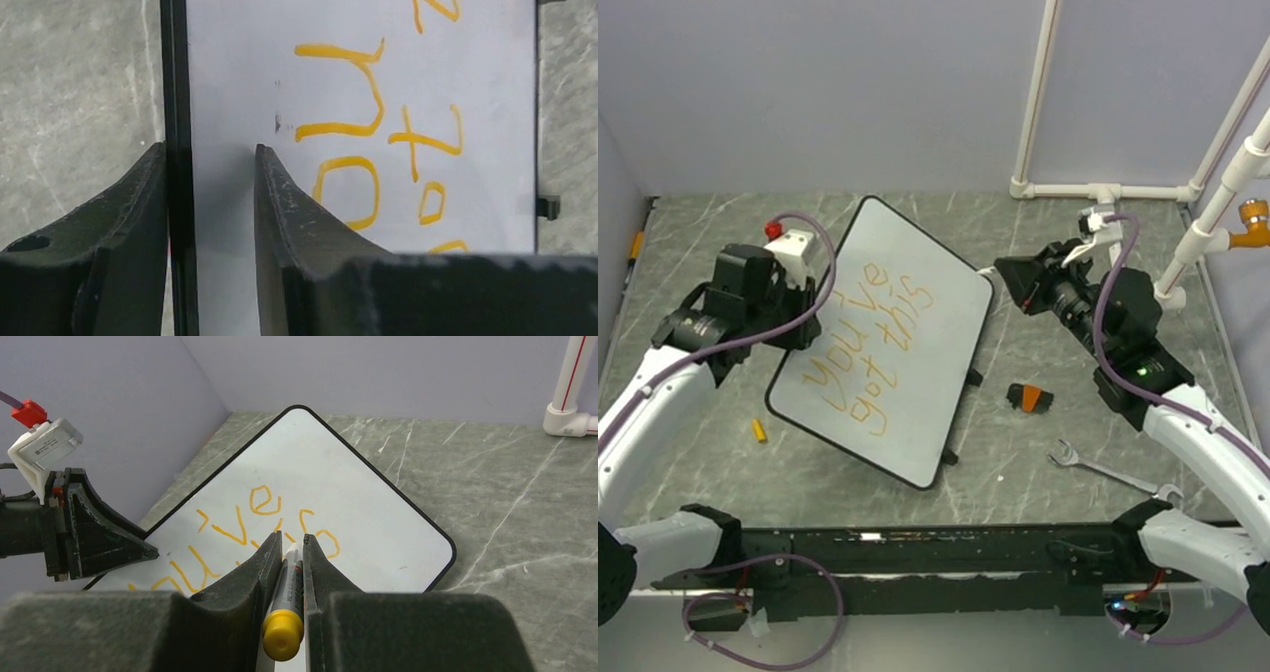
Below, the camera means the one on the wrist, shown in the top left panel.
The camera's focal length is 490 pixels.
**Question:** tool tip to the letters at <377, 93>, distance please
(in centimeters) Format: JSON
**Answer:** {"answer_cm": 7.5}

